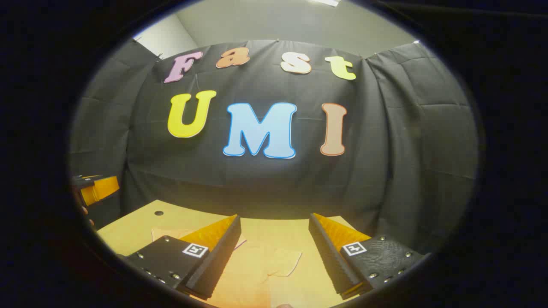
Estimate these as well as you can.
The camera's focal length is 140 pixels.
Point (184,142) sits 61.1 cm from the camera.
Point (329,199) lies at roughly 64.8 cm from the camera.
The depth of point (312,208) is 64.5 cm.
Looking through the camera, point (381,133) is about 61.7 cm away.
